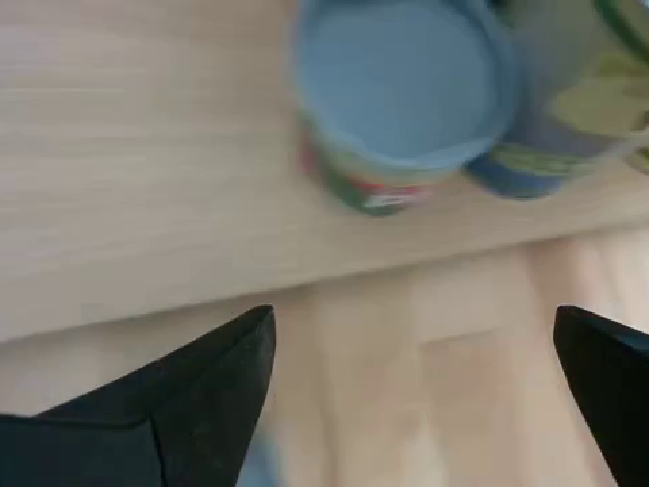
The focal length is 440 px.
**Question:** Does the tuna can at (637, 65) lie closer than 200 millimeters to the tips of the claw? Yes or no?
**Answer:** Yes

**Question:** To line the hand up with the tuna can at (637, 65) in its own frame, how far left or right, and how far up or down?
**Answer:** 47 millimeters right, 60 millimeters up

